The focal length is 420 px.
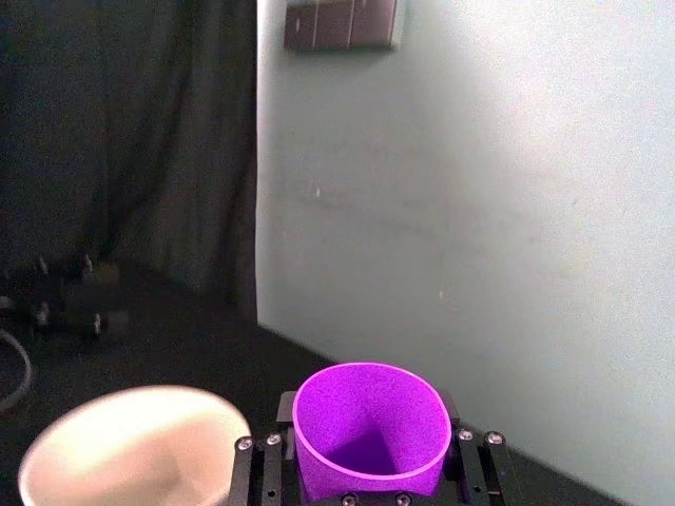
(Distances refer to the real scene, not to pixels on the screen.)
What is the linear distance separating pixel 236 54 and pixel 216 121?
5.84 inches

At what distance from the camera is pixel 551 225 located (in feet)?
2.125

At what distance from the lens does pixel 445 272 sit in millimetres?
762

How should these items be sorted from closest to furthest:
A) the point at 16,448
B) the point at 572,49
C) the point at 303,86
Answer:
the point at 16,448
the point at 572,49
the point at 303,86

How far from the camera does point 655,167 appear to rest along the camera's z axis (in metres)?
0.562

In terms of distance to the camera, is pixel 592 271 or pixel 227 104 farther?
pixel 227 104

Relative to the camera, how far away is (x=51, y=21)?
2.240ft

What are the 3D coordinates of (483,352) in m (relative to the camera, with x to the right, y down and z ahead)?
(0.263, 0.178, 0.743)

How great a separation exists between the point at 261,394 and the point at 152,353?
165mm

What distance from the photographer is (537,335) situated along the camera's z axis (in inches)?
26.97

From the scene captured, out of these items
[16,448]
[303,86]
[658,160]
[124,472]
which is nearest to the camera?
[124,472]

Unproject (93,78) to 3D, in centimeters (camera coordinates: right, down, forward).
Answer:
(-43.8, -31.6, 74.1)

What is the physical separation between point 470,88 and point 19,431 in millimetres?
763

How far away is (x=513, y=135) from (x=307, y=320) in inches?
23.22

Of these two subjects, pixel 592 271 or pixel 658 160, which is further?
pixel 592 271

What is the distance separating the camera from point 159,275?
0.793m

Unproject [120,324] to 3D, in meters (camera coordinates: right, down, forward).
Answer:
(-0.204, 0.067, 0.390)

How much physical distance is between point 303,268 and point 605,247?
596mm

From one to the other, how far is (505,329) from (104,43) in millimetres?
872

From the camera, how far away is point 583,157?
611mm

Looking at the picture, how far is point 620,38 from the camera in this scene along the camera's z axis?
0.568m

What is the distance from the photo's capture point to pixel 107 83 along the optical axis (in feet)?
2.488

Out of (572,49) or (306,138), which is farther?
(306,138)
